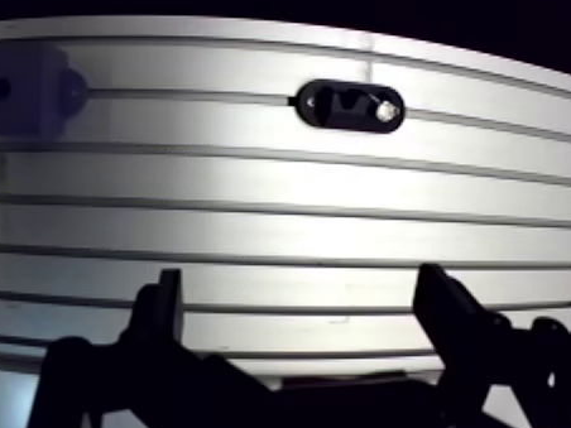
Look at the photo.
| depth order the point at (167,297) vs the point at (440,207) - farther | the point at (440,207) |
| farther object (the point at (222,14) | the point at (0,121)) | the point at (222,14) |
| viewer distance to the point at (417,81) | 45.2 cm |
| line length the point at (161,150) to the point at (417,81) | 25.6 cm |
| distance between the point at (440,207) and the point at (222,14) | 28.3 cm |
| depth at the point at (161,150) | 43.0 cm |
